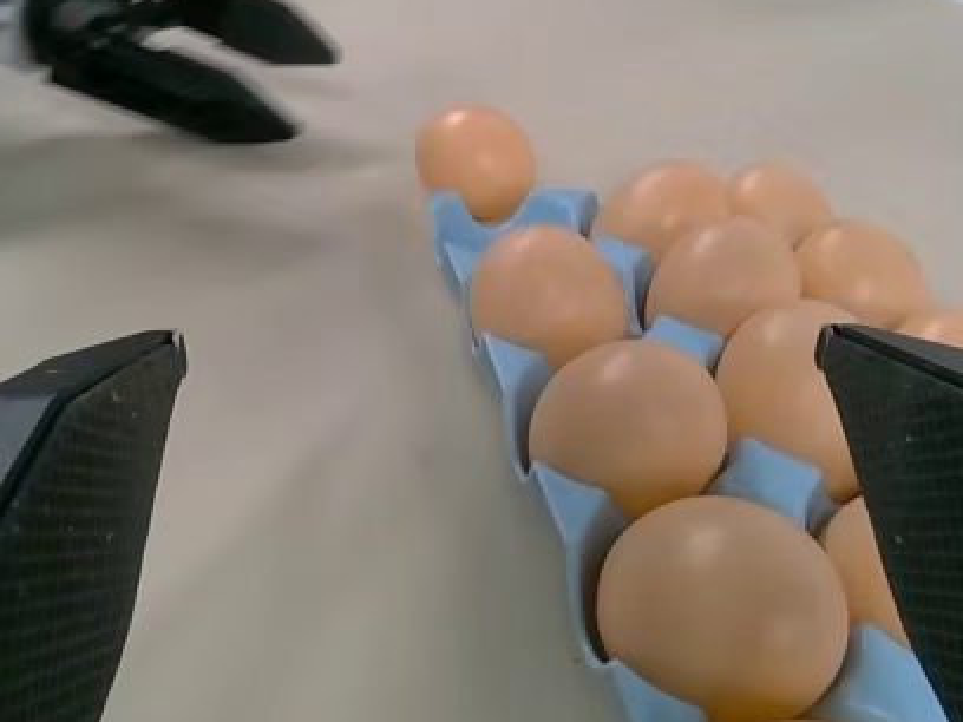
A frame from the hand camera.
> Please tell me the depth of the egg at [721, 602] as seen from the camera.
~16.0 centimetres.
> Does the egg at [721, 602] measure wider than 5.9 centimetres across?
No.
